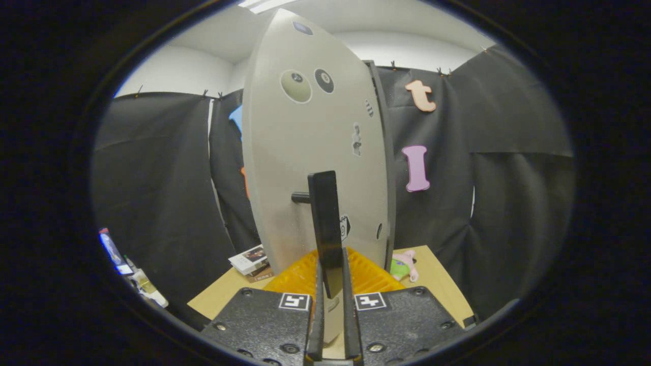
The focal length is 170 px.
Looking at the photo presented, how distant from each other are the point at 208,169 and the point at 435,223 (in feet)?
5.58

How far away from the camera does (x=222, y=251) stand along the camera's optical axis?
38.31 inches

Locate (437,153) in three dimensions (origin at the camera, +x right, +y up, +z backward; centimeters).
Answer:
(70.8, 27.8, -92.1)

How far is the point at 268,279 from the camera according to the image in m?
0.68

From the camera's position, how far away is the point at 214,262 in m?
0.90

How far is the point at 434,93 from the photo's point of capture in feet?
2.76

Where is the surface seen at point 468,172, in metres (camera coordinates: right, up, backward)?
(0.991, 0.146, -0.891)

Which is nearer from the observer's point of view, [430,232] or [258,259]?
[258,259]

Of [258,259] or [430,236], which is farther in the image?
[430,236]

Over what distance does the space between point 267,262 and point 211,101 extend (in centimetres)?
152.2

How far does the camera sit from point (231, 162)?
1014mm

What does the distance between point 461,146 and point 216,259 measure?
200.5cm

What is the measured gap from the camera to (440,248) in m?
1.01

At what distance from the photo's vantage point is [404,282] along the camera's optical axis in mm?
589

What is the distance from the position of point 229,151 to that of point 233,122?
27.5cm

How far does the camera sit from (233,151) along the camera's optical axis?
1017mm

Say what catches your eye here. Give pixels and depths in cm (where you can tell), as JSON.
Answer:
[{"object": "black door handle", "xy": [325, 229]}, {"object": "small pink-green plush toy", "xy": [405, 266], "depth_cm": 61.7}, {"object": "orange ribbed mat", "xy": [373, 277]}, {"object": "beige shoe cabinet door", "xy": [311, 152]}, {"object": "wooden table", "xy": [437, 279], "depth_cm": 53.0}]
